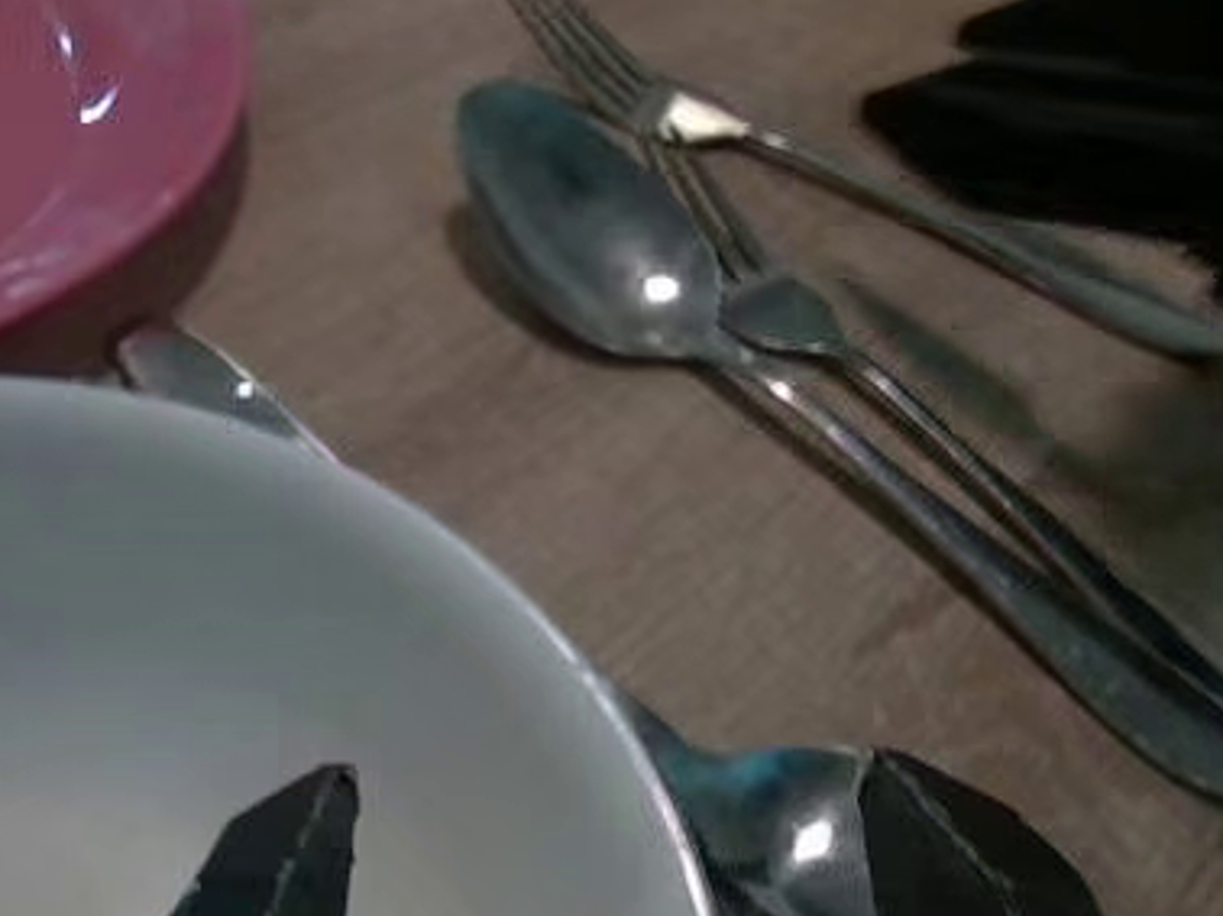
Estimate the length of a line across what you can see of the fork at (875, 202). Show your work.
Physical size ≈ 16.8 cm
Edge pixels: (514, 13), (1159, 351)
Apparent size = sqrt((1159 - 514)^2 + (351 - 13)^2) = 728 px
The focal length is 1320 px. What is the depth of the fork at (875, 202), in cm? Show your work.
Distance = focal length * physical size / apparent size = 1320 * 16.8 / 728 = 30.5 cm
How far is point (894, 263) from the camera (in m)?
0.293
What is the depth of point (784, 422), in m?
0.256
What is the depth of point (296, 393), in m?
0.241
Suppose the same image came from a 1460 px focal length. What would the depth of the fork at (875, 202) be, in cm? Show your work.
Distance = focal length * physical size / apparent size = 1460 * 16.8 / 728 = 33.7 cm
